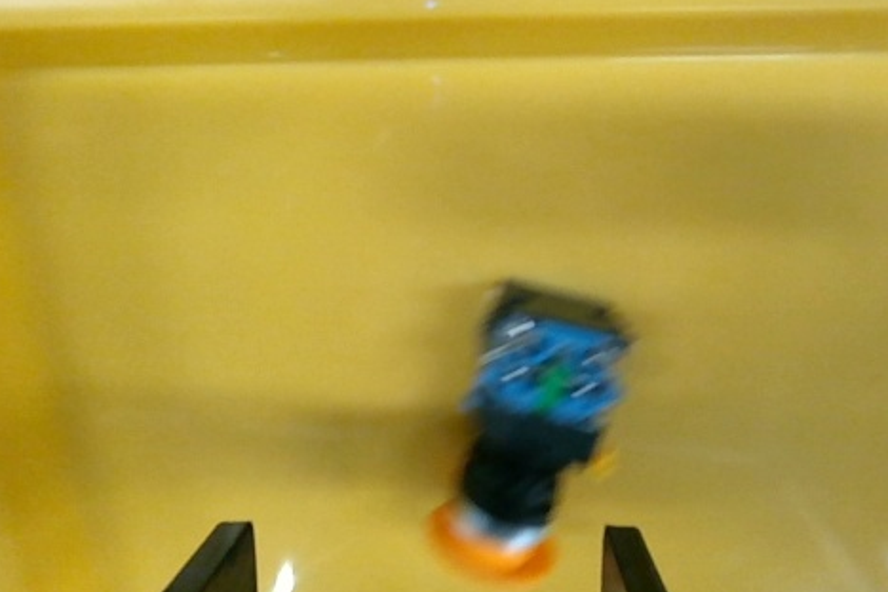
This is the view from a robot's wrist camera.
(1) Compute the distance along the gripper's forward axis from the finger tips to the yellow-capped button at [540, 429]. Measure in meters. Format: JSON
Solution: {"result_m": 0.027}
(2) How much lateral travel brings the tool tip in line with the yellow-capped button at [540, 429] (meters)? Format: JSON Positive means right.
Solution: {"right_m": 0.026}
